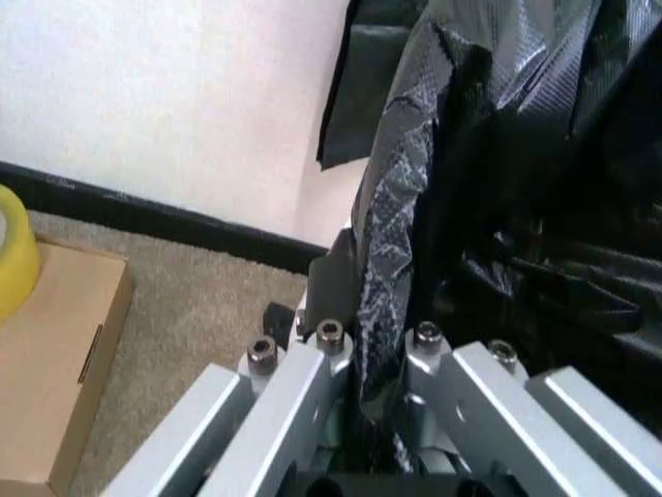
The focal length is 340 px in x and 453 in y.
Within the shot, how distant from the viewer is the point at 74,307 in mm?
353

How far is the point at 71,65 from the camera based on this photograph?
13.58 inches

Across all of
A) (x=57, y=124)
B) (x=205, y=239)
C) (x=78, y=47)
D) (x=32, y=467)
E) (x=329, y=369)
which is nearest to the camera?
(x=329, y=369)

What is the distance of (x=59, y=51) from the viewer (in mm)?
336

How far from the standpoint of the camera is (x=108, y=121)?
1.265 feet

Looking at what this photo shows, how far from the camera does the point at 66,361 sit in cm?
32.5

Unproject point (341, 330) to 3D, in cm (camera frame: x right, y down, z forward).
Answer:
(0.4, 1.7, 9.4)

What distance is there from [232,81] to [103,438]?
31.8cm

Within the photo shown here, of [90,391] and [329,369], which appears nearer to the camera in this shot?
[329,369]

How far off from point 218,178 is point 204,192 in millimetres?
29

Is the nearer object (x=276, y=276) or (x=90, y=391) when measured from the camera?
(x=90, y=391)

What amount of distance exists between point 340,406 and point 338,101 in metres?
0.26

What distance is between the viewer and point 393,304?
95 mm

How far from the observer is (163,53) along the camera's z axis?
34.3 cm

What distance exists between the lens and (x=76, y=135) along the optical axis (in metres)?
0.39

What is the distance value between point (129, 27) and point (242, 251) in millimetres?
259

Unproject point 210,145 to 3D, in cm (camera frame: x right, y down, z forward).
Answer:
(-14.7, -9.7, 41.4)

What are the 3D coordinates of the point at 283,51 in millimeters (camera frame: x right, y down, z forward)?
(-47, -155, 348)

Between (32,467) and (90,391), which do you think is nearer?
(32,467)

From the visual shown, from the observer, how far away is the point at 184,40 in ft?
1.10

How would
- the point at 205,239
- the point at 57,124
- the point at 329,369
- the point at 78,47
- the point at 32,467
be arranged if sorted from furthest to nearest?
the point at 205,239, the point at 57,124, the point at 78,47, the point at 32,467, the point at 329,369

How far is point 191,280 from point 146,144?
150 millimetres

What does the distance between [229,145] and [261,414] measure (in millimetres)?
384
